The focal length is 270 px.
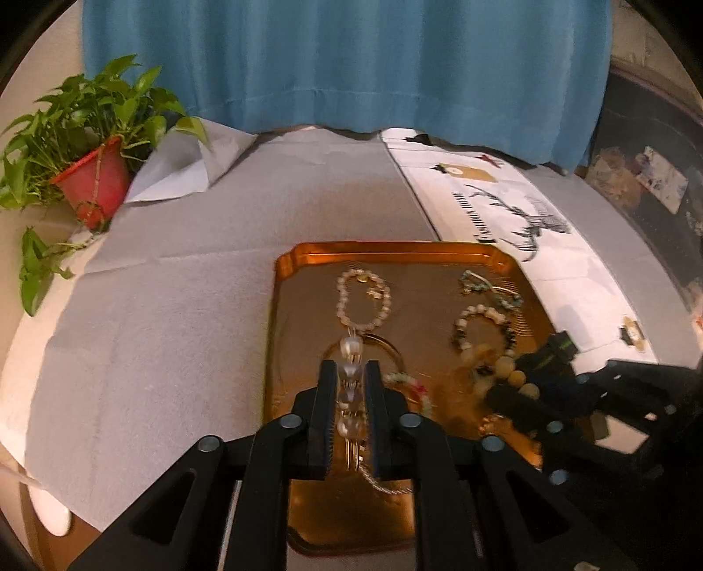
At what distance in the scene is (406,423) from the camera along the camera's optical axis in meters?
0.077

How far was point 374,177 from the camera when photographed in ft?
1.284

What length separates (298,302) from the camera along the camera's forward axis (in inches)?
9.11

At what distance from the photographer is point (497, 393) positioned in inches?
4.93

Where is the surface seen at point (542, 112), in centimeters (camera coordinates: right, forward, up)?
(43.1, 37.7, 41.4)

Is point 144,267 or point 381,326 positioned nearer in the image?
point 381,326

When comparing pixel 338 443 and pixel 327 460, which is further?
pixel 338 443

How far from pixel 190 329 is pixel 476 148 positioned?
68.6cm

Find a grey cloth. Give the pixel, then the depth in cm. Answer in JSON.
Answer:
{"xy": [176, 308], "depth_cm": 22.3}

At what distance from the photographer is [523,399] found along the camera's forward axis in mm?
110

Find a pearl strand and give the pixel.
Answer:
(352, 371)

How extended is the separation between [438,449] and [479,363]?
150 millimetres

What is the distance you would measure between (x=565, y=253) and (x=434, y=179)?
24.2 cm

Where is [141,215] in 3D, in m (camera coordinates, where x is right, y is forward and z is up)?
(-0.345, 0.334, 0.138)

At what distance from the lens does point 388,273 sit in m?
0.257

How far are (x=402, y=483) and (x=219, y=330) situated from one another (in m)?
0.184

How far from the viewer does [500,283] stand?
25.5 centimetres

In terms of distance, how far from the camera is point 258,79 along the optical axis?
0.365m
